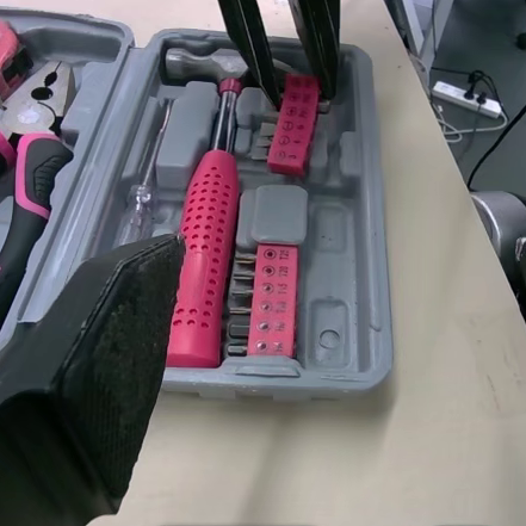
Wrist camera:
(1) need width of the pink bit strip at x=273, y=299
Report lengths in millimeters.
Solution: Around 17 mm across.
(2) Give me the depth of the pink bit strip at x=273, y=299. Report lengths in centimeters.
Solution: The pink bit strip at x=273, y=299 sits about 18 cm away.
